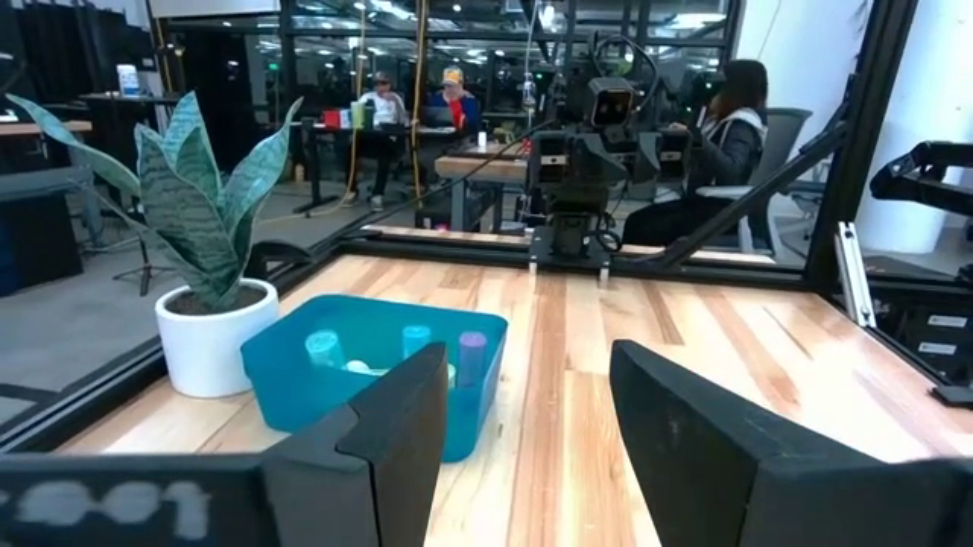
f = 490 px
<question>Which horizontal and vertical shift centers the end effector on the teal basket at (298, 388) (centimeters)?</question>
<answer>left: 15 centimetres, down: 14 centimetres</answer>
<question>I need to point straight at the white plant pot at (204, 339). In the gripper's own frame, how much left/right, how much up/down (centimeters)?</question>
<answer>left: 24 centimetres, down: 12 centimetres</answer>
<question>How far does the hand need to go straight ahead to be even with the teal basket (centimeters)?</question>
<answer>approx. 21 centimetres</answer>
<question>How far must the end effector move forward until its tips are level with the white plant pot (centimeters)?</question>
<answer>approx. 25 centimetres</answer>
